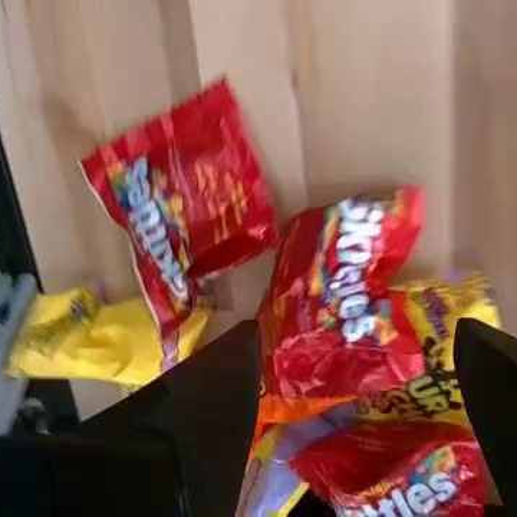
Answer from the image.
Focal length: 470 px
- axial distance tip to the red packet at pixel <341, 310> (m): 0.039
